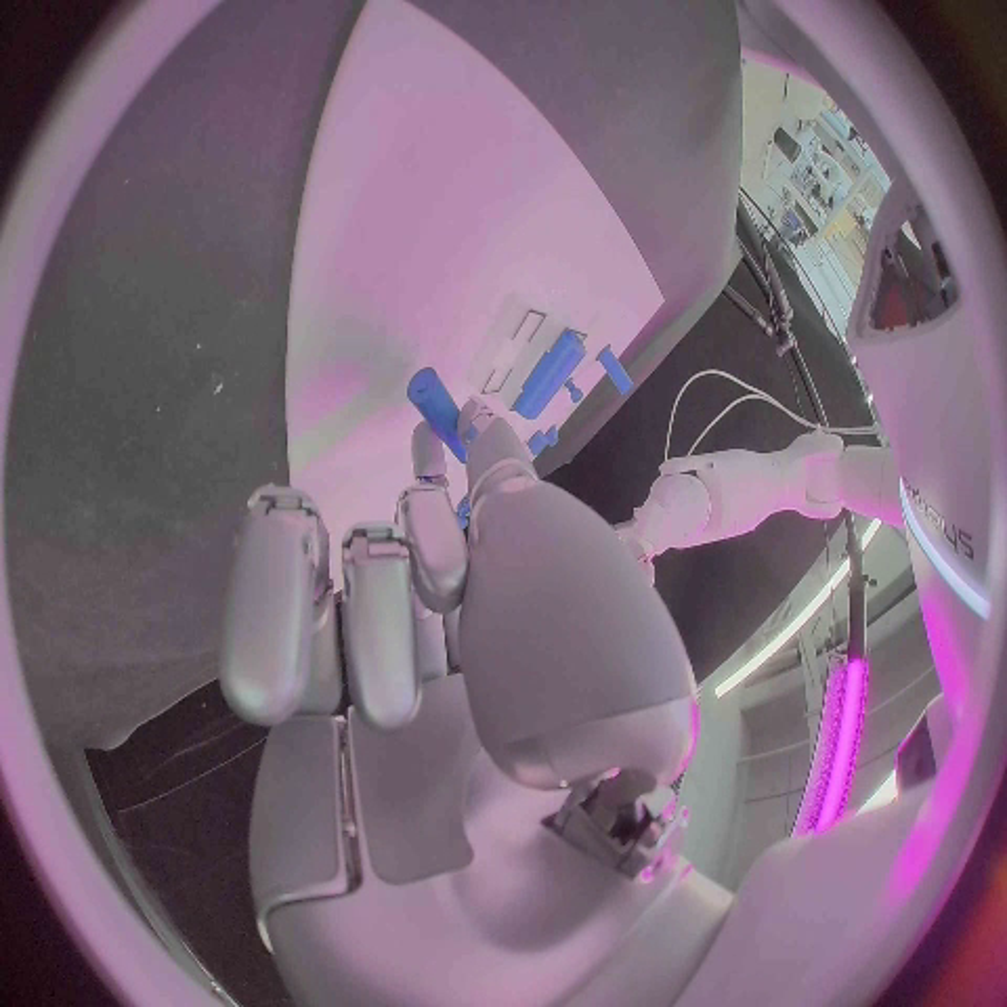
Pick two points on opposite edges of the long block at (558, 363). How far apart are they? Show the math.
Physical size ≈ 6.3 cm
Edges: (520, 415), (580, 334)
Apparent size = √((580 - 520)² + (415 - 334)²) = 101 px
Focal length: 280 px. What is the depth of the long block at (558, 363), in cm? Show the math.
Depth = focal length × physical size / apparent size = 280 × 6.3 / 101 = 17.5 cm
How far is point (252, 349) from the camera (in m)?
0.074
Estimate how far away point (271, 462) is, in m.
0.117
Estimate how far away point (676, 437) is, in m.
0.659
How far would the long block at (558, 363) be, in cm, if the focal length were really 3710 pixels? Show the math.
Depth = focal length × physical size / apparent size = 3710 × 6.3 / 101 = 231.4 cm
